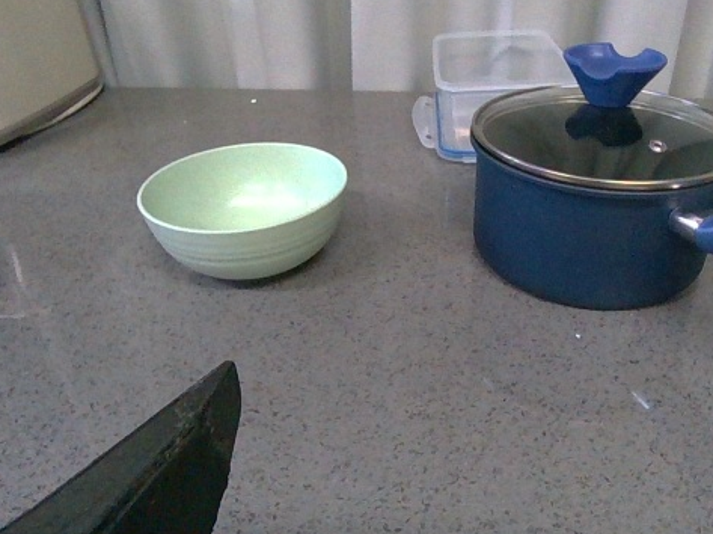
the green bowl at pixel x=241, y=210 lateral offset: 0.145 meters left.
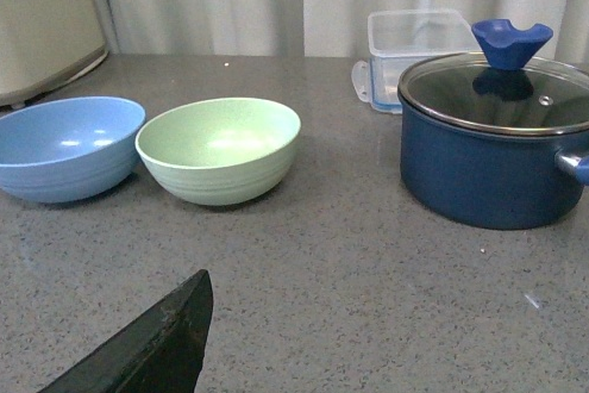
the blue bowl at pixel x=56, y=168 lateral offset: 0.236 meters left.
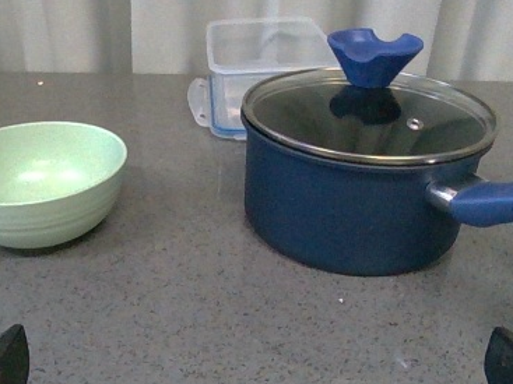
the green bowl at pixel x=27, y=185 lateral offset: 0.147 meters left.
